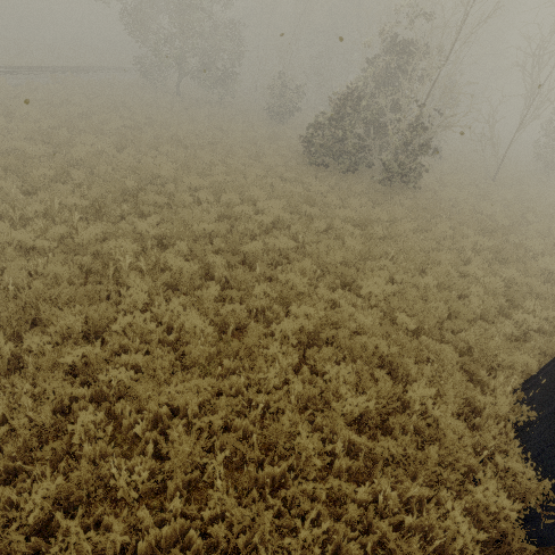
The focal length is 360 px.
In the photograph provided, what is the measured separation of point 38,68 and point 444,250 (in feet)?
112

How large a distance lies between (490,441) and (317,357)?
9.39ft

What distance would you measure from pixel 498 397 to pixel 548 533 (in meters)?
2.07

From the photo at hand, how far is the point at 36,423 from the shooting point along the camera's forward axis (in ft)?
14.5

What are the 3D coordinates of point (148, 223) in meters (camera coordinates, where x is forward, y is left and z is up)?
(10.40, 3.61, 1.49)

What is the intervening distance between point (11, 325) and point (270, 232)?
6.85 meters

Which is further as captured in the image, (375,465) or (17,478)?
(375,465)

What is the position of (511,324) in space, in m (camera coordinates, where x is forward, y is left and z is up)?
(7.96, -5.21, -1.06)

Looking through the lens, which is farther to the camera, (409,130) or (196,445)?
(409,130)

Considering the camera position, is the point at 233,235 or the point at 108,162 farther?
the point at 108,162

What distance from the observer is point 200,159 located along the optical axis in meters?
16.1

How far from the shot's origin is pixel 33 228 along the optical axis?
8574 mm

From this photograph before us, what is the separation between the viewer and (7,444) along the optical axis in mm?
4129

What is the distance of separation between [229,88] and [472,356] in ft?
94.9

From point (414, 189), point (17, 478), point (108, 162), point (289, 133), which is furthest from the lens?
point (289, 133)

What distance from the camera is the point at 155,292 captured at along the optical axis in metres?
7.06

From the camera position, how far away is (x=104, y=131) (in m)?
18.1

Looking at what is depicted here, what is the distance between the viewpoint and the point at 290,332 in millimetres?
6423

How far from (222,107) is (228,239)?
24.0m

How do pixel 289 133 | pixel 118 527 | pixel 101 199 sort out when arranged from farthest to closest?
pixel 289 133, pixel 101 199, pixel 118 527

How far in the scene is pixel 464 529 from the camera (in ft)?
12.2

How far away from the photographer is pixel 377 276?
891 cm

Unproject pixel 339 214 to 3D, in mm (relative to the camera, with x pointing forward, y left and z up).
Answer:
(12120, -2051, 2056)
